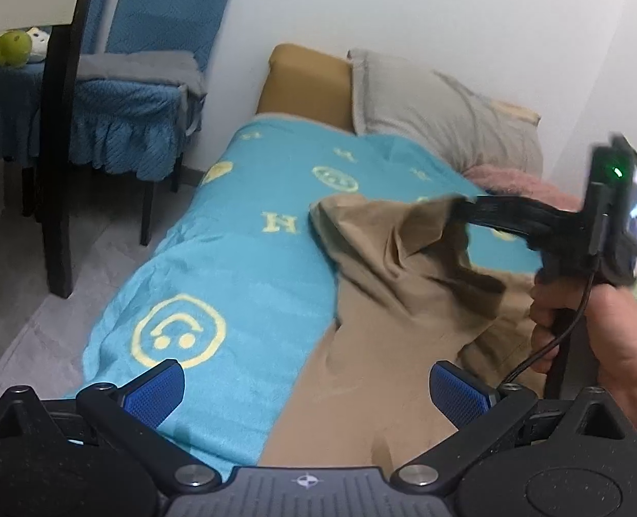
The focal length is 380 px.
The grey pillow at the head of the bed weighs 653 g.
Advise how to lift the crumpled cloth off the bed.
Pinch a raised fold firmly and lift it slowly so it doesn't drag the bedding along.
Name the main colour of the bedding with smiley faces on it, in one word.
Blue
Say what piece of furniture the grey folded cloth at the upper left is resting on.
A chair with a blue cover
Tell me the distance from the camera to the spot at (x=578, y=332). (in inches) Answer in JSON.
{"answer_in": 9.0}
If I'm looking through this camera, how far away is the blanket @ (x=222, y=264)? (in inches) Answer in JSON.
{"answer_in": 13.7}
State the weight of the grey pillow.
653 g
